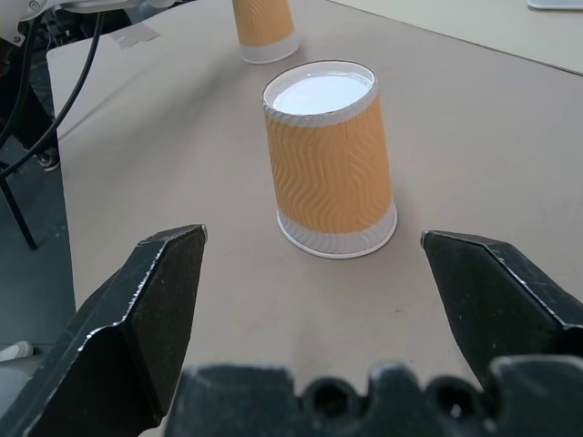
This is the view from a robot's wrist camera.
how far away is pixel x=157, y=142 from the camera in this shot
Tell me briefly. Maybe 0.318 m.
In this picture, how far from the camera is pixel x=242, y=189? Tell me briefly. About 0.249 m from the camera.
Who's closer to the camera, pixel x=367, y=171 or pixel x=419, y=102? Answer in a sentence. Pixel x=367, y=171 is in front.
Please verify whether the lens is less than 0.2 m from pixel x=149, y=119. (yes/no) No
From this vantage point, how far off is pixel x=185, y=185? Tell me briefly. 0.265 m, roughly.
